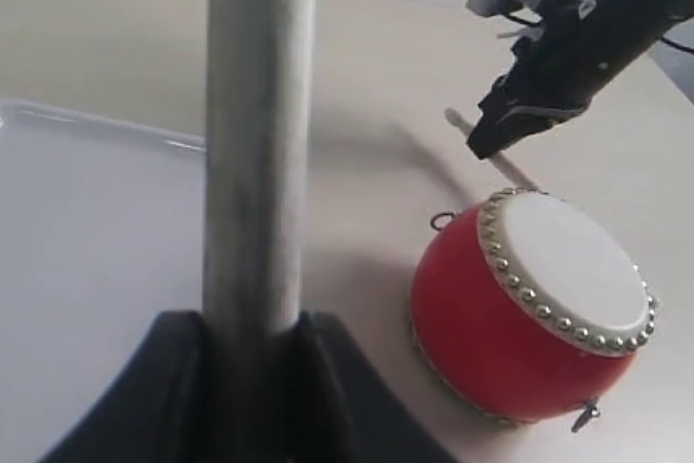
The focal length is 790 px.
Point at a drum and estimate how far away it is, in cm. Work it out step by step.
Pixel: (494, 326)
Endpoints: (459, 396), (585, 215)
Size in pixels = √((585 − 459)² + (396 − 215)²) = 221 px
Actual size ≈ 14.5 cm
Depth = focal length × actual size ÷ size in pixels = 790 × 14.5 ÷ 221 = 51.8 cm
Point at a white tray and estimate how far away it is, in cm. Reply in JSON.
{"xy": [73, 274], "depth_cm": 46.7}
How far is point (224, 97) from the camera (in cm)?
9.8
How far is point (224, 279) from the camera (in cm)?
10.3
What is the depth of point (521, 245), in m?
0.48
